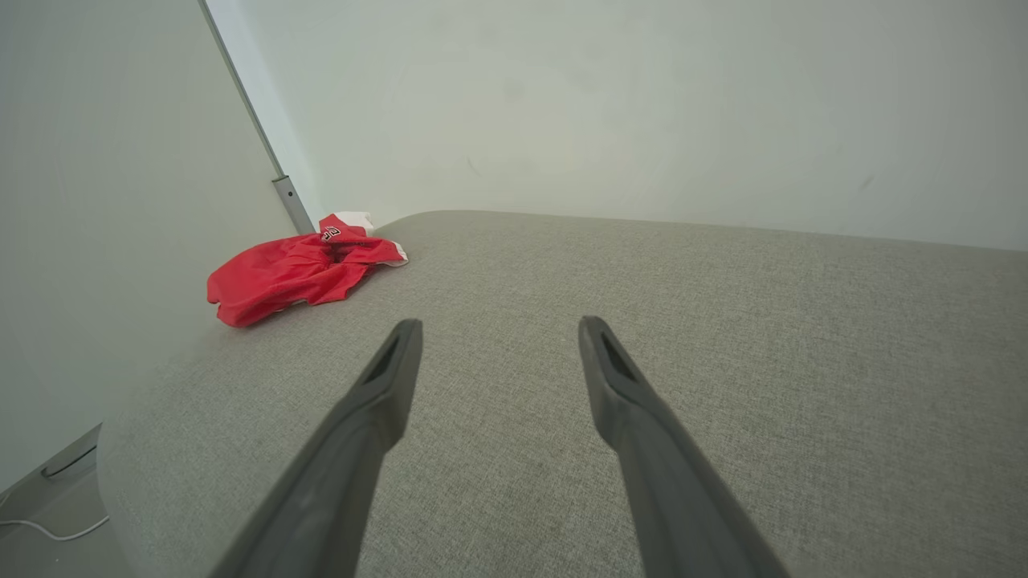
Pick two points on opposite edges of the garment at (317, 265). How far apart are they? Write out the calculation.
Actual size ≈ 16.7 cm
Opposite edges: (219, 304), (384, 239)
Size in pixels = √((384 − 219)² + (304 − 239)²) = 177 px
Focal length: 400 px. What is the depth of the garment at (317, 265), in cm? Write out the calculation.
Depth = focal length × actual size / size in pixels = 400 × 16.7 / 177 = 37.7 cm
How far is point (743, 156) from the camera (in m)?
0.470
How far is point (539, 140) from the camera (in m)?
0.618
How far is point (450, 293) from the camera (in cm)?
34.3
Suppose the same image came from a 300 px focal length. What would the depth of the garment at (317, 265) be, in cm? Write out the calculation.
Depth = focal length × actual size / size in pixels = 300 × 16.7 / 177 = 28.3 cm
